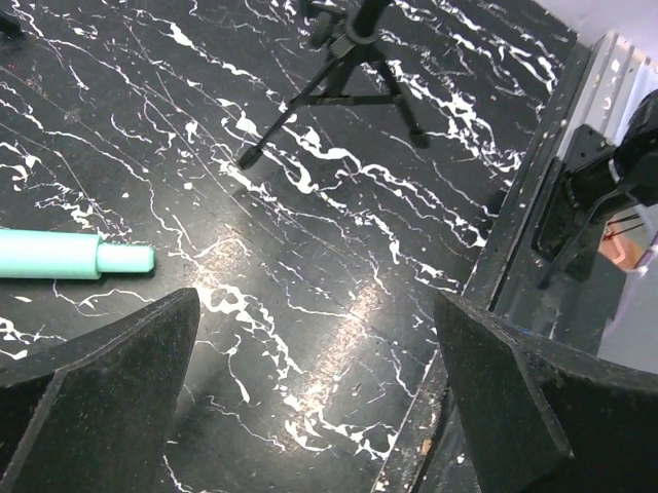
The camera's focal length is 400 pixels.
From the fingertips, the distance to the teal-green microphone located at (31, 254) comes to 220 mm.
